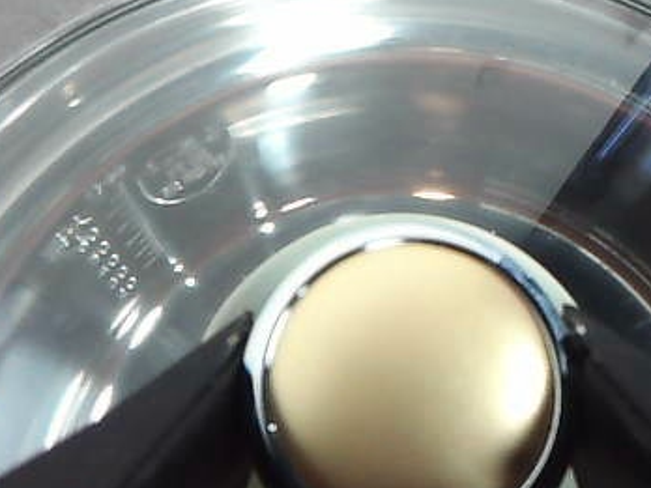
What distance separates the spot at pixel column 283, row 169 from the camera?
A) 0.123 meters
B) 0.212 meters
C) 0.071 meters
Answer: B)
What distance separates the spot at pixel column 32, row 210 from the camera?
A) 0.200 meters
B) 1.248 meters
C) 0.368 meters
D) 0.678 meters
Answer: A)
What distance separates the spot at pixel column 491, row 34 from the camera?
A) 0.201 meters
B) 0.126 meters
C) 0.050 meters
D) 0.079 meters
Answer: A)
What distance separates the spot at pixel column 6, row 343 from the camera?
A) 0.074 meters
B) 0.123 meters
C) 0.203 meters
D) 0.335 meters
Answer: C)
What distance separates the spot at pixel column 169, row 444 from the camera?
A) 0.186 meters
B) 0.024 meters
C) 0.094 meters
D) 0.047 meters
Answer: C)
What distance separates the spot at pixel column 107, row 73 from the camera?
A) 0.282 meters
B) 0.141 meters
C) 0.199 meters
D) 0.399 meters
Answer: C)
